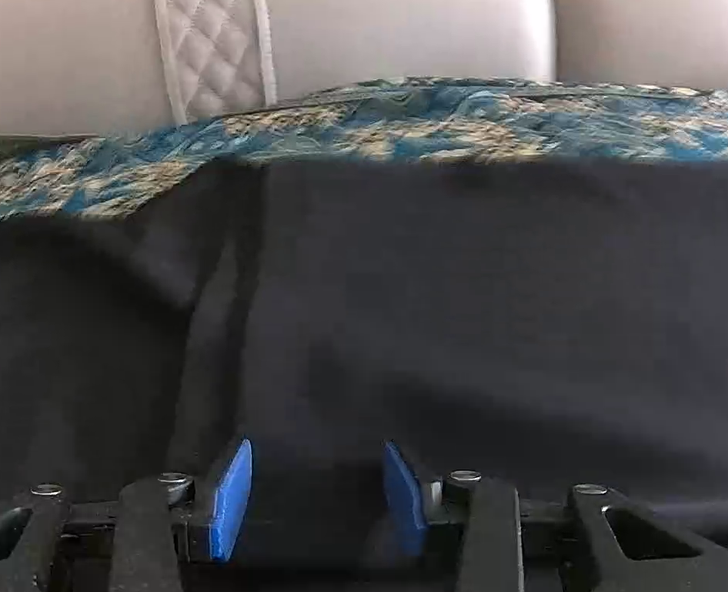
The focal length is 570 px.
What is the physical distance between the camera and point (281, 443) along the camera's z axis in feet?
0.537

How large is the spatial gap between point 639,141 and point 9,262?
38.3 cm

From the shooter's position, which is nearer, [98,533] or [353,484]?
[98,533]

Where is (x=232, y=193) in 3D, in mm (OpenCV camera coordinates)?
(-62, -49, 265)

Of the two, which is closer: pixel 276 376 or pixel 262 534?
pixel 262 534

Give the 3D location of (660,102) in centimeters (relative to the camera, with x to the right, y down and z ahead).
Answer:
(27.1, -17.5, 45.0)

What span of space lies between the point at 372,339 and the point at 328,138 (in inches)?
8.73

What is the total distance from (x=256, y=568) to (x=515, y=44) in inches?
19.33

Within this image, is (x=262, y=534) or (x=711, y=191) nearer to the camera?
(x=262, y=534)

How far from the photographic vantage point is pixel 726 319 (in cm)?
20.0

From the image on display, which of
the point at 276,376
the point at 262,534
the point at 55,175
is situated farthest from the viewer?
the point at 55,175

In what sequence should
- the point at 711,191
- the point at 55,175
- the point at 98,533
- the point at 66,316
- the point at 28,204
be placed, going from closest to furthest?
1. the point at 98,533
2. the point at 66,316
3. the point at 711,191
4. the point at 28,204
5. the point at 55,175

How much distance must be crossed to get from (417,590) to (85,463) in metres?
0.106

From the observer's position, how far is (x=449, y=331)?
0.654ft

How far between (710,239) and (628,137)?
149 mm

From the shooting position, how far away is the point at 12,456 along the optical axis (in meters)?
0.156

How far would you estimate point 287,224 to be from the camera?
0.240m

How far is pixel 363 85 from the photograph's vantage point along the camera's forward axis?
17.80 inches

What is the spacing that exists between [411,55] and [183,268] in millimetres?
330

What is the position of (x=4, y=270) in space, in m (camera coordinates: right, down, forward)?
(-0.166, -0.013, 0.228)

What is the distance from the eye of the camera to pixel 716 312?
0.203 meters

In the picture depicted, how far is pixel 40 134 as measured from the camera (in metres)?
0.426

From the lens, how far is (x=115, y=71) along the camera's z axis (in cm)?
41.9
